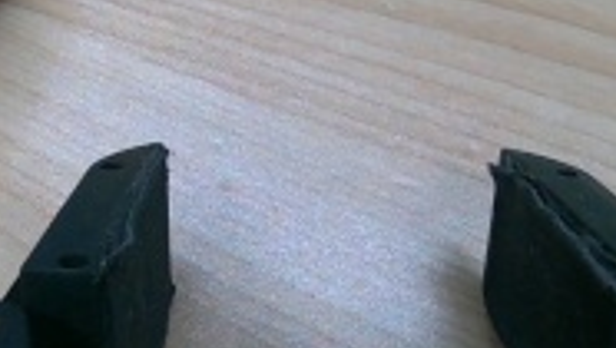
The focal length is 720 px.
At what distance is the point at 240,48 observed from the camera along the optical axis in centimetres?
13.2

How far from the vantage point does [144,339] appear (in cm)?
7.9

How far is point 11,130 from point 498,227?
0.269 feet

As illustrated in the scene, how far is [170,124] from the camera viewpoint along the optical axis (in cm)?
12.4

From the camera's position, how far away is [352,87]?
0.424 ft

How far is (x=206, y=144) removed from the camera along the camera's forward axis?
12.2 centimetres

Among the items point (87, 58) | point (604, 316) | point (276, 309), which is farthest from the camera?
point (87, 58)

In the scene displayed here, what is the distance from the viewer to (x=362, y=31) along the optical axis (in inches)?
5.34

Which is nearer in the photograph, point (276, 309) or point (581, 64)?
point (276, 309)

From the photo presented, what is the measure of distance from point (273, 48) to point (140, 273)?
0.212ft

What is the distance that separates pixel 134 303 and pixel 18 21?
0.080m

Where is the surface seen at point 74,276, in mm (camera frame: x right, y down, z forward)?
(-21, 9, 65)

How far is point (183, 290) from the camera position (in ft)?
0.357

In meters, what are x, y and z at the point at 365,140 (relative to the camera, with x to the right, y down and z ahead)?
(0.010, -0.006, 0.124)

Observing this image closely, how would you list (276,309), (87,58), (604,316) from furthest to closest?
(87,58) → (276,309) → (604,316)

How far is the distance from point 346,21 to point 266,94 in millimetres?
23

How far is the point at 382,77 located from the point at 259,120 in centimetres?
2.4

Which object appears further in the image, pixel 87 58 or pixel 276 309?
pixel 87 58

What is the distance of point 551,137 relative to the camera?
126 mm

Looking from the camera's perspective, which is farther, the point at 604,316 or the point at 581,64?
the point at 581,64

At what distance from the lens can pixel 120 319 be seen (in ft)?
0.230

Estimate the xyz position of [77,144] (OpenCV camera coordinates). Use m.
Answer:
(-0.039, -0.005, 0.121)
